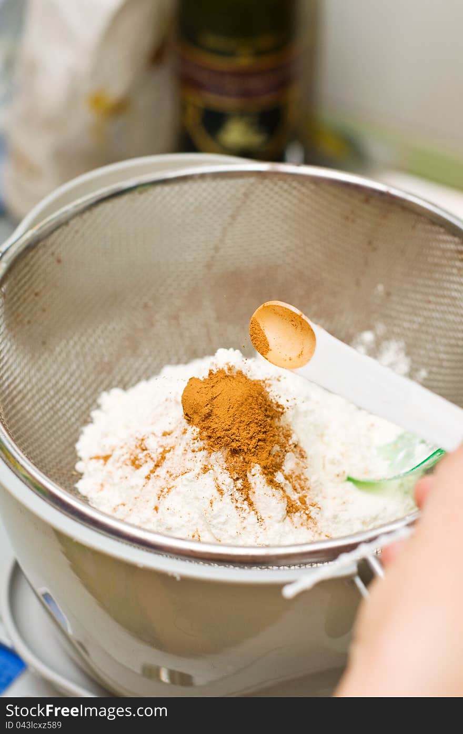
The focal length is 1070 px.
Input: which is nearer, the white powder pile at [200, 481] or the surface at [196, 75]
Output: the white powder pile at [200, 481]
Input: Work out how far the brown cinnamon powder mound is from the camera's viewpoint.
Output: 0.383 m
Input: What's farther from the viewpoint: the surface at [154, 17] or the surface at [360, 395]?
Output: the surface at [154, 17]
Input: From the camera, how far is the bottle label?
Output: 0.615 m
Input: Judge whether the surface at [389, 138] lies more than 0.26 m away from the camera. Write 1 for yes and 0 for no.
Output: 1
